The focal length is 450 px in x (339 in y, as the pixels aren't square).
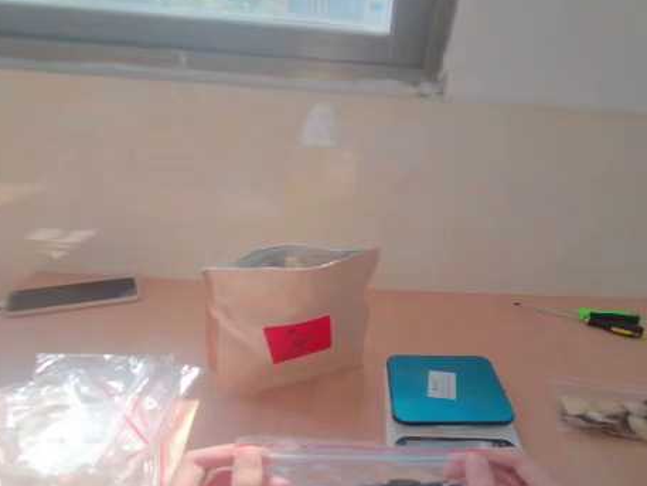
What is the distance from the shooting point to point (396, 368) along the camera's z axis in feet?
1.632

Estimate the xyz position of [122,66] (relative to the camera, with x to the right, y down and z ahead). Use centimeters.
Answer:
(-22.5, -26.3, 61.2)

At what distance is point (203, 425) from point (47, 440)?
0.132 metres

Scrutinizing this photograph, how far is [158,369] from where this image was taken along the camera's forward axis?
1.637 ft

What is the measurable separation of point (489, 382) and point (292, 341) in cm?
23.2

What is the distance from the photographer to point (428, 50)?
1.881ft

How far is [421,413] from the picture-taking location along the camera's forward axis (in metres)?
0.425

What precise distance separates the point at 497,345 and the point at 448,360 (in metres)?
0.111

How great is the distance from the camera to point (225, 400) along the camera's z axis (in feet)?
1.599

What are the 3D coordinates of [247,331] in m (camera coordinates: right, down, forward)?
(-0.072, 0.116, 0.438)

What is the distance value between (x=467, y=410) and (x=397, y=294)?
32.2 cm

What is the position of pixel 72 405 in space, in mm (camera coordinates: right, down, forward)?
(-238, 209, 437)

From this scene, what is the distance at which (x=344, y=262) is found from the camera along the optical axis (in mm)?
415

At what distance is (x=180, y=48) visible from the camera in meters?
0.607

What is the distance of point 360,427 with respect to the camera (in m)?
0.431

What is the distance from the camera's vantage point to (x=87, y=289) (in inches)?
28.24
